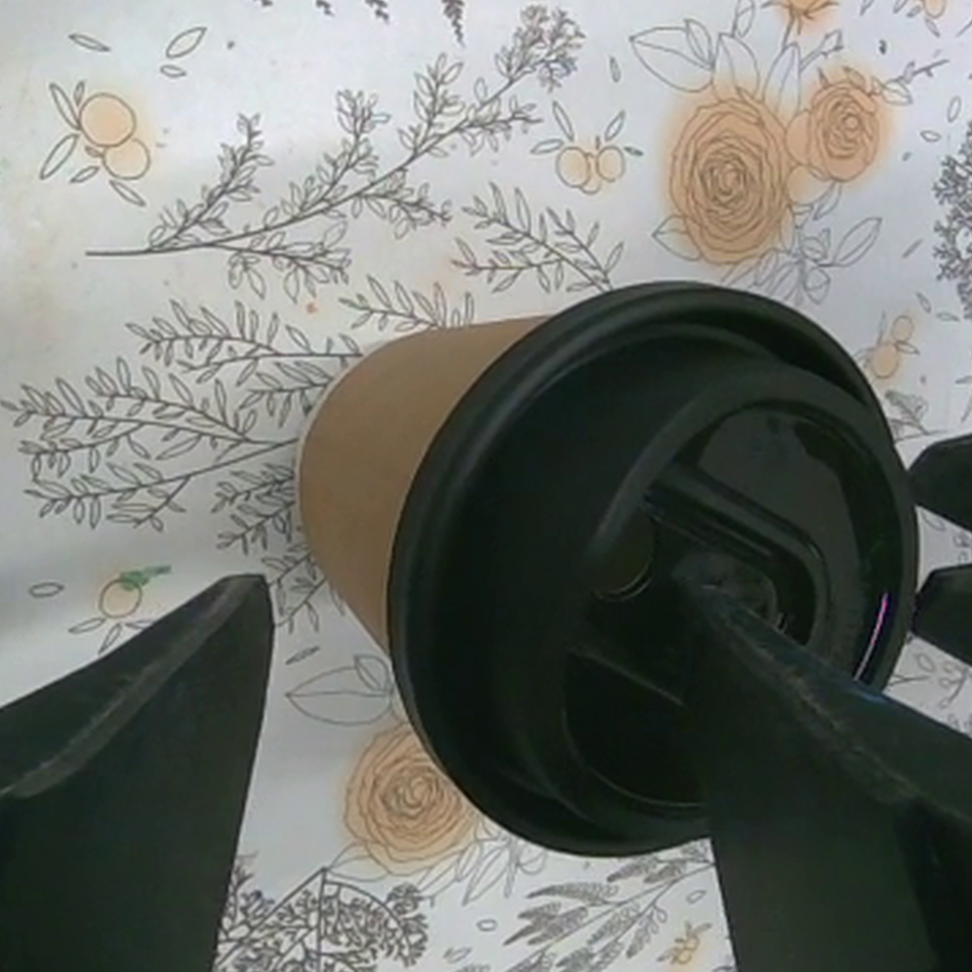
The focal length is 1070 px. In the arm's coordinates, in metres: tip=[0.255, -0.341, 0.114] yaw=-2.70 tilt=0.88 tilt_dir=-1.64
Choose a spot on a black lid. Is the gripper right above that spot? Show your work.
Black lid: at (673, 436)
Spot straight below the gripper: (470, 609)
Gap right in the image ≈ 0.018 m
Gap up in the image ≈ 0.025 m
Image right, in the arm's axes = (cos(yaw), sin(yaw)) = (cos(-2.70), sin(-2.70)) = (-0.904, -0.427)
Image up, in the arm's axes = (-sin(yaw), cos(yaw)) = (0.427, -0.904)
Move = gap right × image right + gap up × image up = 0.018 × (-0.904, -0.427) + 0.025 × (0.427, -0.904) = (-0.006, -0.030) m
Target = tip + move = (0.255, -0.341) + (-0.006, -0.030) = (0.249, -0.371) m
Distance to move = √((-0.006)² + (-0.030)²) = 0.031 m
Lined up (within 0.02 m)? 0.031 ≥ 0.02, so no
